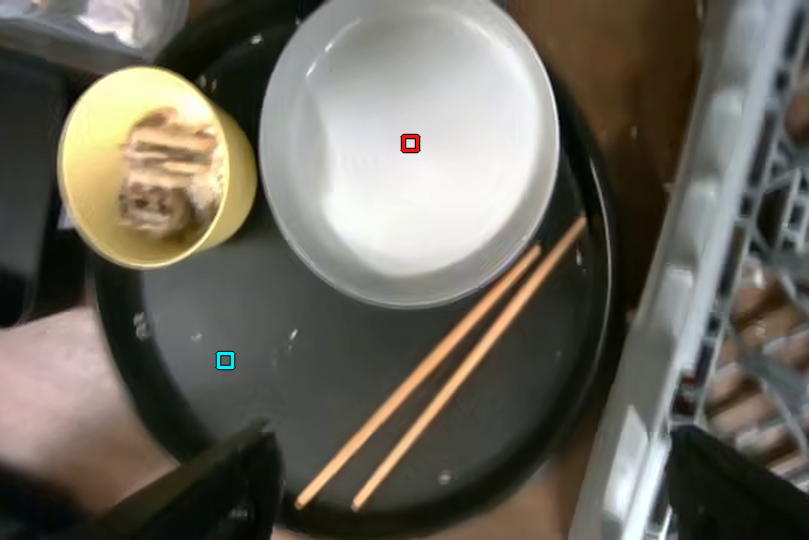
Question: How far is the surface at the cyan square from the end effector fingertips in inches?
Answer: 12 inches.

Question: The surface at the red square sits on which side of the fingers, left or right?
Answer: Left.

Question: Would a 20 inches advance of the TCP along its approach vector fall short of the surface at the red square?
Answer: No.

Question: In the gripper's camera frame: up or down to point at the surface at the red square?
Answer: Up.

